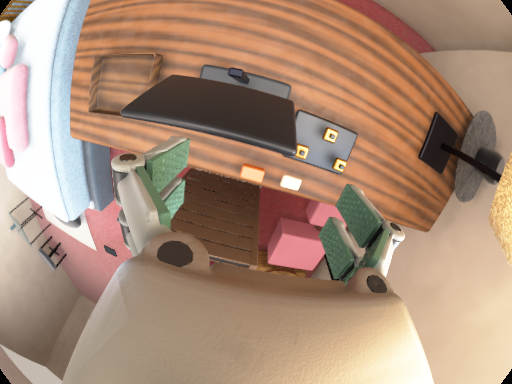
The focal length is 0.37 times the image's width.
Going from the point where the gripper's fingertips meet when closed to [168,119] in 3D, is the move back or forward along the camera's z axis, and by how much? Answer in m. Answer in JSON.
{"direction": "forward", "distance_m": 0.032}

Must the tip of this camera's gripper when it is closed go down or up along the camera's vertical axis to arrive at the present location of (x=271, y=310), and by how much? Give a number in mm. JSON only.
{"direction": "down", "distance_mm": 21}

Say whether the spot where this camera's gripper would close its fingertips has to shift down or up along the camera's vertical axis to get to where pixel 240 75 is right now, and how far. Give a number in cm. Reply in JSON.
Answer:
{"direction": "up", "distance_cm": 18.0}

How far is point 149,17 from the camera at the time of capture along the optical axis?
291mm

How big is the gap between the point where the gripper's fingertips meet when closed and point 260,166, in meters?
0.378

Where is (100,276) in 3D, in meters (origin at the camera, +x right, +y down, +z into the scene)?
(-3.081, 1.674, 2.541)

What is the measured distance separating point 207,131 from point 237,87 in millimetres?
116

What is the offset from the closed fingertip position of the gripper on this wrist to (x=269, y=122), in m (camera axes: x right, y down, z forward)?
(0.010, -0.076, 0.063)

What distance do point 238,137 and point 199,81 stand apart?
137mm

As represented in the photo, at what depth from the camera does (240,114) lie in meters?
0.189

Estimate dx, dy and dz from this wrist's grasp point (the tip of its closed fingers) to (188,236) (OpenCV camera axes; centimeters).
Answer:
(-2.1, 1.0, -8.6)

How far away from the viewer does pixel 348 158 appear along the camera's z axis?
0.477m

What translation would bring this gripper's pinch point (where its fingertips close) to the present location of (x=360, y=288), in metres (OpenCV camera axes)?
(0.024, 0.025, -0.088)

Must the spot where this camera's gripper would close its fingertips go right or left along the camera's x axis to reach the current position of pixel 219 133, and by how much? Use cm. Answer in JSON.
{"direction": "left", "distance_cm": 3.9}

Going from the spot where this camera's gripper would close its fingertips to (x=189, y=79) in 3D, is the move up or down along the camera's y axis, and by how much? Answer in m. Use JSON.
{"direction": "up", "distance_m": 0.164}

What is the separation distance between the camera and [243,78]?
274 mm

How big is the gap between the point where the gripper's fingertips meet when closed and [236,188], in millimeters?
1051

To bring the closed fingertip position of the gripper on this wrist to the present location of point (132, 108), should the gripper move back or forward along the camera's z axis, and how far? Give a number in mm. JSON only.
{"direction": "forward", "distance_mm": 29}

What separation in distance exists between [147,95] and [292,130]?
0.179 m

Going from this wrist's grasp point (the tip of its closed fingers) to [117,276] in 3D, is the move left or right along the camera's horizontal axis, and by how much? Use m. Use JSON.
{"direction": "left", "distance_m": 0.031}
